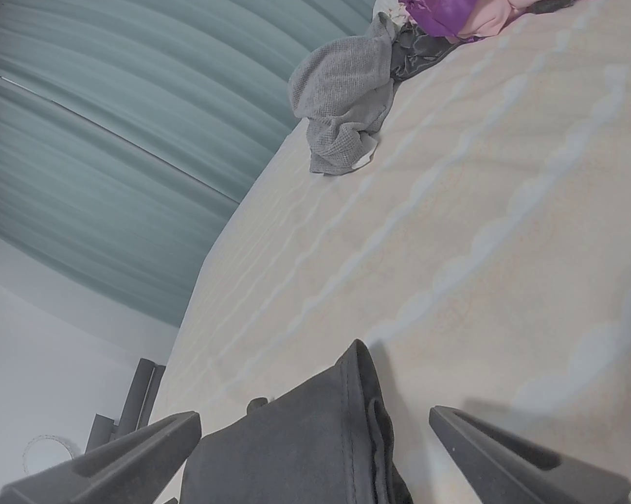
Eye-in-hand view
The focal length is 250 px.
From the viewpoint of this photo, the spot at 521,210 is 11 cm away.
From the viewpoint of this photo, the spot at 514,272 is 10 cm away.
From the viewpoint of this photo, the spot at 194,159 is 145 cm away.
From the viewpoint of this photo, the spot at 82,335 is 172 cm away.
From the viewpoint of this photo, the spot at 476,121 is 17 cm away.
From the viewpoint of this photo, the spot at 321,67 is 33 cm away.
